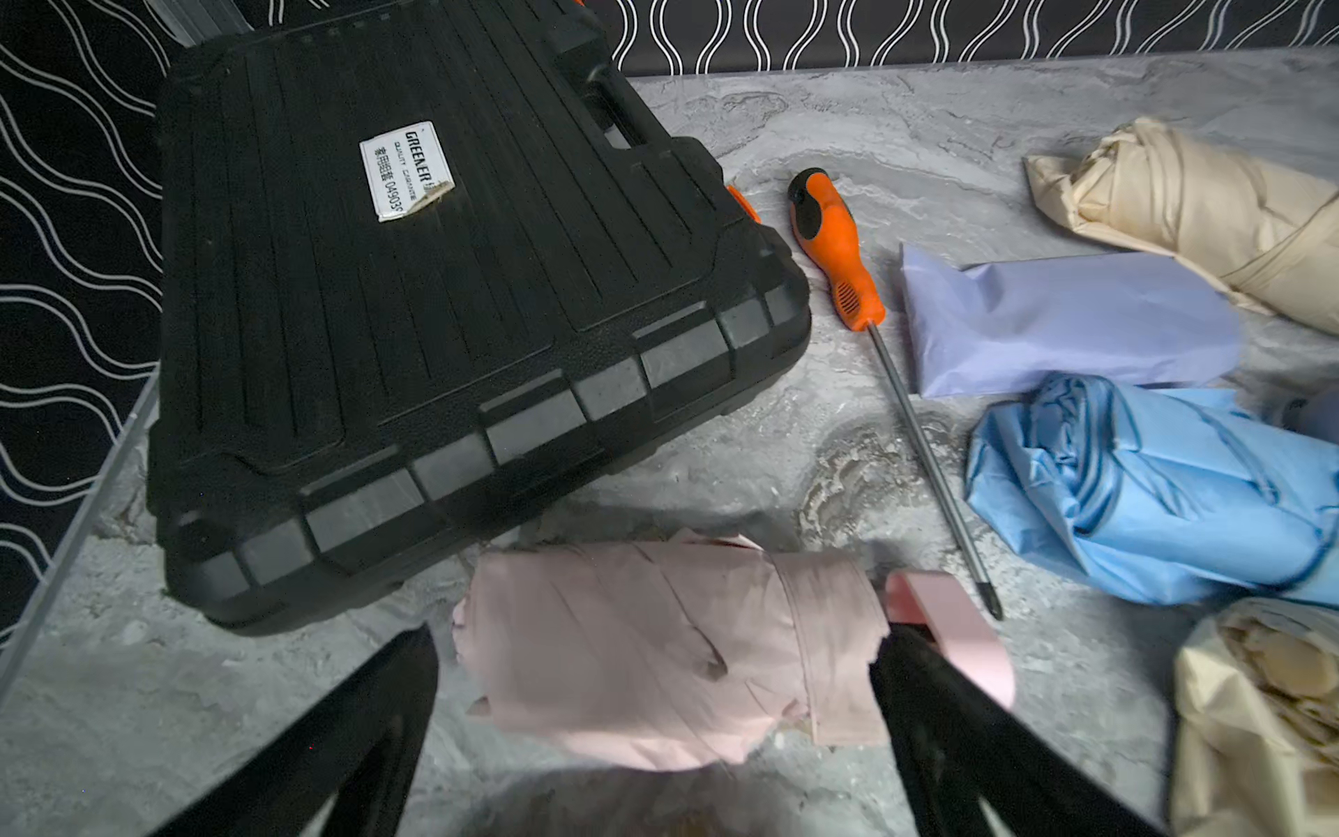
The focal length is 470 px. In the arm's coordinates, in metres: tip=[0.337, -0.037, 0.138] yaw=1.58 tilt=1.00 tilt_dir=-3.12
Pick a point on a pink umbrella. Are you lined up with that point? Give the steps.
Pink umbrella: at (668, 652)
Where the gripper would land if it went straight down: (663, 672)
Error right in the picture ≈ 0.002 m
Error up in the picture ≈ 0.005 m
Picture right, in the arm's axes = (cos(yaw), sin(yaw)) = (cos(1.58), sin(1.58)) = (-0.009, 1.000)
Picture up, in the arm's axes = (-sin(yaw), cos(yaw)) = (-1.000, -0.009)
Move = error right · picture right + error up · picture up = 0.002 · (-0.009, 1.000) + 0.005 · (-1.000, -0.009) = (-0.005, 0.002) m
Target = tip + move = (0.337, -0.037) + (-0.005, 0.002) = (0.332, -0.035) m
Distance to move = √((-0.005)² + 0.002²) = 0.005 m
Lined up (within 0.02 m)? 0.005 < 0.02, so yes
